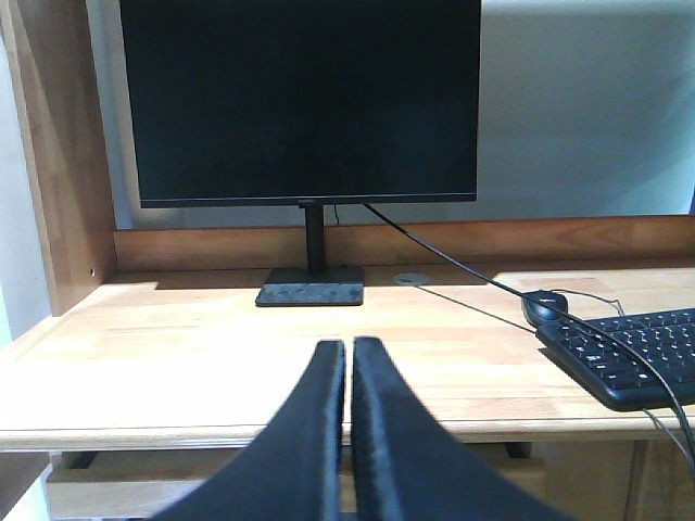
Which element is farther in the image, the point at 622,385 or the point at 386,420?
the point at 622,385

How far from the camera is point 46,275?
0.801 meters

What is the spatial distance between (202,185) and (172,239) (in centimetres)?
19.5

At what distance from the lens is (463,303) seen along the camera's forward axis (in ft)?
2.831

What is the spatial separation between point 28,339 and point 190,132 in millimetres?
380

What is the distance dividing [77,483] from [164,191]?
0.456 m

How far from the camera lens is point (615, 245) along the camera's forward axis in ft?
3.517

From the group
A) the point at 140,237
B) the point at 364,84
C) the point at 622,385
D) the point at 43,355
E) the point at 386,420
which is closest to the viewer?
the point at 386,420

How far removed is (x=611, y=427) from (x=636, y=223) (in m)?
0.638

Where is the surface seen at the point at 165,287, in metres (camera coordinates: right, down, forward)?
(-0.323, 0.076, 0.939)

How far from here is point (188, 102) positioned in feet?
2.752

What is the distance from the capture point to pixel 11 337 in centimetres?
82.2

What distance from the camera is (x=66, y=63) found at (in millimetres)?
857

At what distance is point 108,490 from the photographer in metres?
0.571

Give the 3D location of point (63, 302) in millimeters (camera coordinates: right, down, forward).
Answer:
(-444, 91, 832)

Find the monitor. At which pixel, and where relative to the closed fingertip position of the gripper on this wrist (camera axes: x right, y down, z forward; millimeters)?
(298, 97), offset (-82, -263, 724)

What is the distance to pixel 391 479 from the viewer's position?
0.216ft

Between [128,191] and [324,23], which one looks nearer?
[324,23]
